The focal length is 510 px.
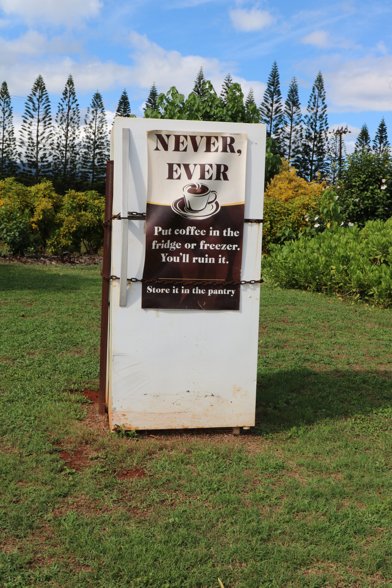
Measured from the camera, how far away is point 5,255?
13.8 meters

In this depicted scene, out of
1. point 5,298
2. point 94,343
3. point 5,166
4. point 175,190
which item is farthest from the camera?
point 5,166

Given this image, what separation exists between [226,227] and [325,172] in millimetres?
44310

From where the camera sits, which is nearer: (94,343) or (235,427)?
(235,427)

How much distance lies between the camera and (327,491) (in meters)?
2.91

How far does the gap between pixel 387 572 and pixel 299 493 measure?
2.22 feet

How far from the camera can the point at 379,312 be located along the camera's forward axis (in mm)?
8320

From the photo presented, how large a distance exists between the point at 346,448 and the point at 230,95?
11.0ft

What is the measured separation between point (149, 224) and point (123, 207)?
21 cm

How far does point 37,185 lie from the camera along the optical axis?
16609 mm

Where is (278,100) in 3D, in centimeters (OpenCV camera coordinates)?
(679, -1587, 4197)

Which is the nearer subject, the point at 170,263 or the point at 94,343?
the point at 170,263

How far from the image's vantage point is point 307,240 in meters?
11.6

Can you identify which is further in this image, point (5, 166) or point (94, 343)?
point (5, 166)

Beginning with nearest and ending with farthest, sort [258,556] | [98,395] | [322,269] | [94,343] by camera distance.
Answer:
[258,556] < [98,395] < [94,343] < [322,269]

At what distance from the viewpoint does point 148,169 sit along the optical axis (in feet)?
11.0

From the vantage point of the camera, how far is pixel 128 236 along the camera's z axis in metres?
3.39

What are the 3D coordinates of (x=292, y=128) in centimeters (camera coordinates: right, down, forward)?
(831, -1425, 4388)

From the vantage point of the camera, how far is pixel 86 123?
4238 centimetres

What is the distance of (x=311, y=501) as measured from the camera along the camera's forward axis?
2.80 meters

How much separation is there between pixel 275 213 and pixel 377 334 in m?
7.15

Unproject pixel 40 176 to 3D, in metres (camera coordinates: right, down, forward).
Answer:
(-13.10, -9.87, 42.94)

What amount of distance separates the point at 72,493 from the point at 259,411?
1.79 meters
